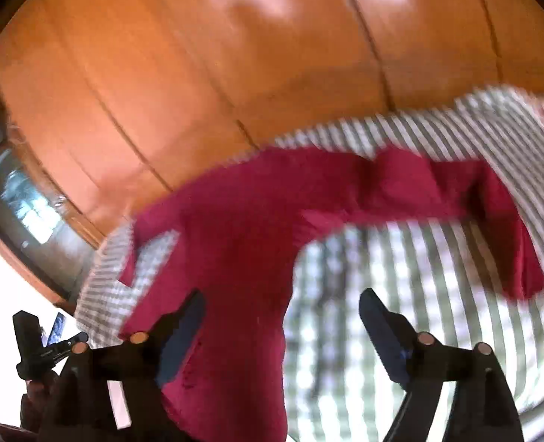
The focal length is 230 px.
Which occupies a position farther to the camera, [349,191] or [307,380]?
[349,191]

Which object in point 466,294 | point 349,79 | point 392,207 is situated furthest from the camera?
point 349,79

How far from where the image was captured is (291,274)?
30.7 cm

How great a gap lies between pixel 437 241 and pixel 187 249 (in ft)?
1.478

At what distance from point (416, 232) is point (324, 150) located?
0.258 metres

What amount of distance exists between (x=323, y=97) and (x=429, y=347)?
1.861ft

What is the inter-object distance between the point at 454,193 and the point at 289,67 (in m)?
0.438

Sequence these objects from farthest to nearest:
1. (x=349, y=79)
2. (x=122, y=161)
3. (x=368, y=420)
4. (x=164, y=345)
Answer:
1. (x=122, y=161)
2. (x=349, y=79)
3. (x=368, y=420)
4. (x=164, y=345)

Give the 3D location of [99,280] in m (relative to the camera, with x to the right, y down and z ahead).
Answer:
(-0.634, 0.208, 0.647)

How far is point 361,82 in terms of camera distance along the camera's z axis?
1.465ft

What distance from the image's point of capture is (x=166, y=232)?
1.935 feet

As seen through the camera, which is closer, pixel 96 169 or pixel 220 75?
pixel 220 75

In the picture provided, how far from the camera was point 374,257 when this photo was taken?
0.267m

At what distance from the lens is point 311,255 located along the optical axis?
320mm

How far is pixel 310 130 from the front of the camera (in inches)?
21.71

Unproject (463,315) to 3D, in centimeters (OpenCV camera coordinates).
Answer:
(20.2, 9.7, 16.3)

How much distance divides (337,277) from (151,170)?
74.9 cm

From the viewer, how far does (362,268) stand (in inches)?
10.45

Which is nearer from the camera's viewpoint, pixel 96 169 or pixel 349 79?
pixel 349 79

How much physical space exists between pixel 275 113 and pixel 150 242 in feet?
1.639

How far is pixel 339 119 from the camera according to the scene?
533 millimetres

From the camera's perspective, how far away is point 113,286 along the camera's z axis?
0.563m

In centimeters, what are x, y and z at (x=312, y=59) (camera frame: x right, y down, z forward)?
(8.8, -37.4, 43.0)
